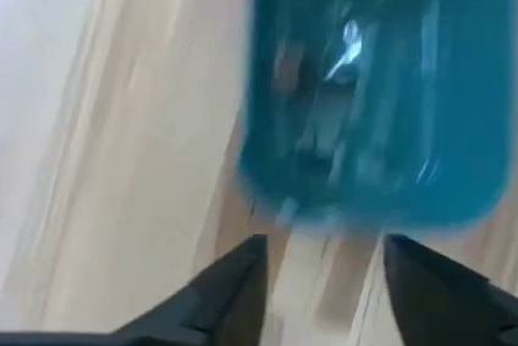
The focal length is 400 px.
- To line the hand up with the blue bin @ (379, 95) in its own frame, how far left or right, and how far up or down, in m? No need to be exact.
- It's 0.03 m to the right and 0.03 m up.
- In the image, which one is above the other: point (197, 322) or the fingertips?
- The fingertips appear above point (197, 322) in the image.
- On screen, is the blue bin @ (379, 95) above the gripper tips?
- Yes.
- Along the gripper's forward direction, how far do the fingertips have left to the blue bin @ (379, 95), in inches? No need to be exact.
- Approximately 4 in.
